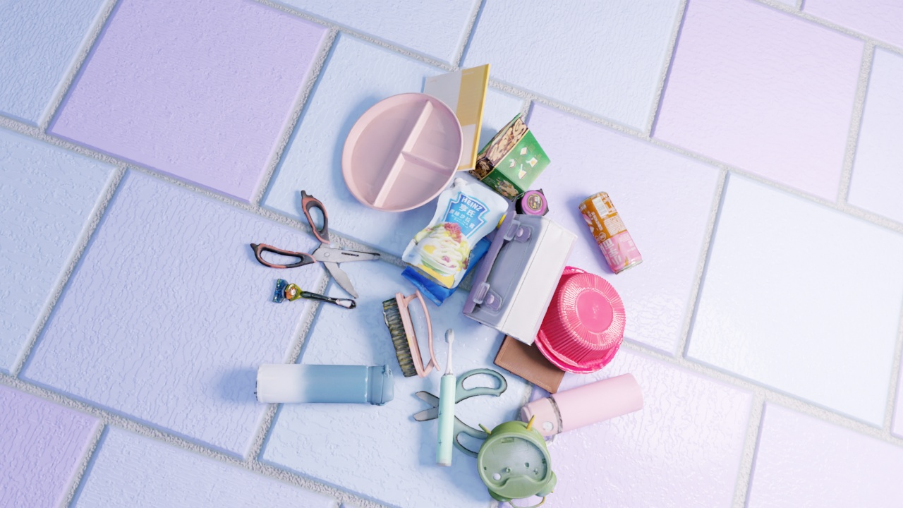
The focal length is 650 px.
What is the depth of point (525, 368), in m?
1.105
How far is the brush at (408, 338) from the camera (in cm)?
109.0
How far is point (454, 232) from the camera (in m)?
1.081
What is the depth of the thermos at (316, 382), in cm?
105.6
